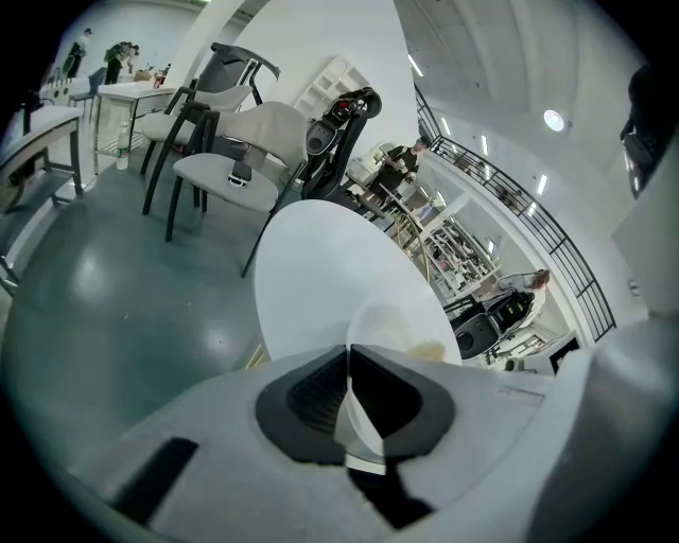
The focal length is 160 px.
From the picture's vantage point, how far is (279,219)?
0.651 ft

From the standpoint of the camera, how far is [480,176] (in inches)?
144.38

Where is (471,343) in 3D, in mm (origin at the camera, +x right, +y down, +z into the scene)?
(1189, 712, 1182)

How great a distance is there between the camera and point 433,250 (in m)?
4.56

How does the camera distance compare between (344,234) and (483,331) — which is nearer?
(344,234)

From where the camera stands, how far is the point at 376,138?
275.0cm

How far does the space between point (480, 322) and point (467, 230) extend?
13.438ft

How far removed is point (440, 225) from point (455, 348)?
5155 mm

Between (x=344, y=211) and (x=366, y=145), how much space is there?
3452mm

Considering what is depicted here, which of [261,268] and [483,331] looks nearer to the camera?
[261,268]

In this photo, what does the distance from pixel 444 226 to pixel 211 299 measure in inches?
219.36

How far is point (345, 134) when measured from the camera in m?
0.80

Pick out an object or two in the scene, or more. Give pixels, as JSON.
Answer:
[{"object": "plate", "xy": [386, 323]}]

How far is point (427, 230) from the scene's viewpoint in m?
4.66

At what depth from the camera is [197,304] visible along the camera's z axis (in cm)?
56.3

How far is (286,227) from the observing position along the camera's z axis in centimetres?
20.2

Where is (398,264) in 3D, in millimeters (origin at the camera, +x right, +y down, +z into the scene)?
(151, -7, 433)

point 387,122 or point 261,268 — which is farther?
point 387,122
